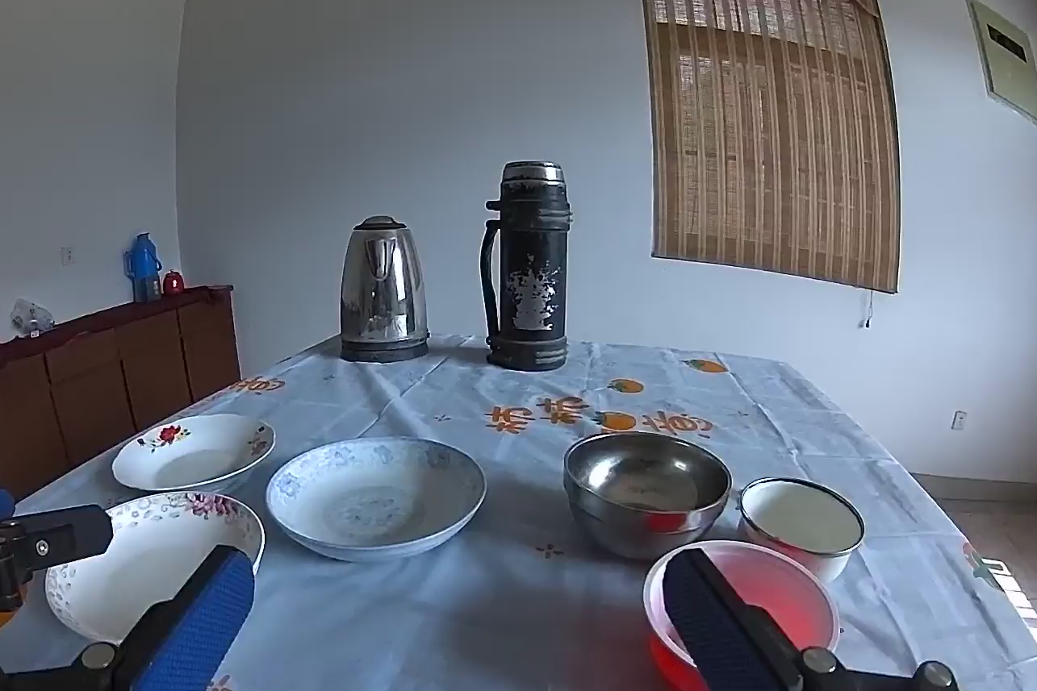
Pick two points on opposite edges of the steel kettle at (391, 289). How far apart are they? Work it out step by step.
Physical size ≈ 14.7 cm
Edges: (340, 289), (424, 289)
Size in pixels = 424 − 340 = 84 px
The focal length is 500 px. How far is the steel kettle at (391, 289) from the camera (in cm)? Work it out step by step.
Distance = focal length × physical size ÷ size in pixels = 500 × 14.7 ÷ 84 = 87.5 cm
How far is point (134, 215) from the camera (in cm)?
219.8
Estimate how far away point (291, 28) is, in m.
1.889
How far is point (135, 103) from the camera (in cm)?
198.2
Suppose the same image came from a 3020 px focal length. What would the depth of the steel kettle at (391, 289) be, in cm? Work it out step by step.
Distance = focal length × physical size ÷ size in pixels = 3020 × 14.7 ÷ 84 = 528.5 cm
